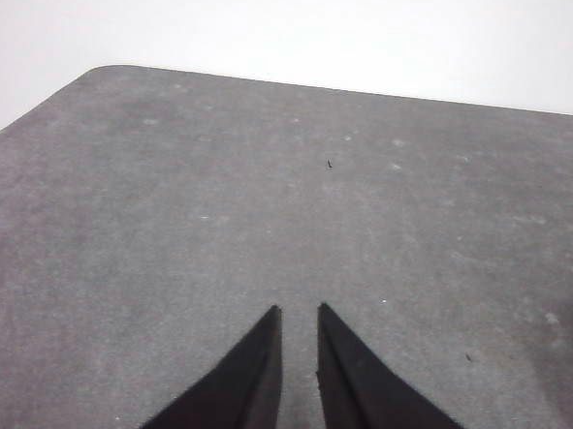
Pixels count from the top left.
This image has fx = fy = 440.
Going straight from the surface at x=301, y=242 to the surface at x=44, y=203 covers 8 in.
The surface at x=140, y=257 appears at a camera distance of 13 in.
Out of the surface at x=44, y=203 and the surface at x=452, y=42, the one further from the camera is the surface at x=452, y=42.
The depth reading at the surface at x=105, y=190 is 15 in.
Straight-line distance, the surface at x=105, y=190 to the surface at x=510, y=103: 25 in.
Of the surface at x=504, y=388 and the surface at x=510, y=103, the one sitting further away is the surface at x=510, y=103.
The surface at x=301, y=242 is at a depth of 14 in.
